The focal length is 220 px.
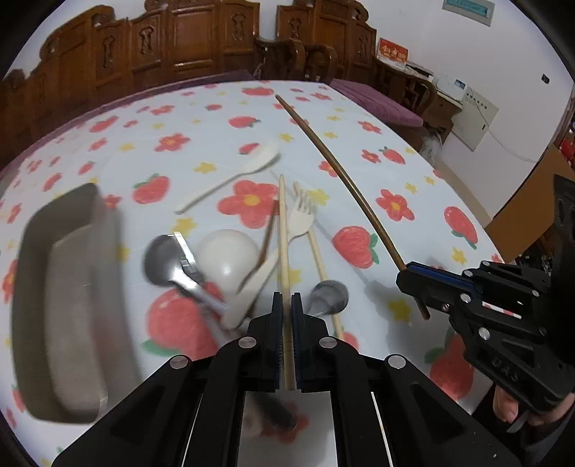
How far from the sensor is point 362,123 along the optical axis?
15.95 inches

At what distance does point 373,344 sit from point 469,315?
93 mm

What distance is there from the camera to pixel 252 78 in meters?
0.814

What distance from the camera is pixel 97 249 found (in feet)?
0.528

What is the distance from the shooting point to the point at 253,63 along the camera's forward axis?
2.865ft

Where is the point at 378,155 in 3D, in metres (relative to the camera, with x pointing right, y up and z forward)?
(0.156, 0.152, 0.332)

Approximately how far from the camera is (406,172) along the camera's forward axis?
318 mm

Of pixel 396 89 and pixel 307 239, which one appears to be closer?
pixel 307 239

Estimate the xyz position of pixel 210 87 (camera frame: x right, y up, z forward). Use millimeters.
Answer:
(-198, 402, 438)

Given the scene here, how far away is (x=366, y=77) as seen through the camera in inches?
43.23

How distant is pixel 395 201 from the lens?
0.267 m

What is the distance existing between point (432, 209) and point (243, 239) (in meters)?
0.273

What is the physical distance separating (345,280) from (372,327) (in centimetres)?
4.9

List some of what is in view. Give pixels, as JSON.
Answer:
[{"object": "pale chopstick", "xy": [283, 230]}]

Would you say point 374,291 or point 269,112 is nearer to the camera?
point 374,291

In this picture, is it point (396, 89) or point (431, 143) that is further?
point (431, 143)

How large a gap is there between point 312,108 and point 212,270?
0.410m

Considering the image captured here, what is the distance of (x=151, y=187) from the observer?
0.222 m
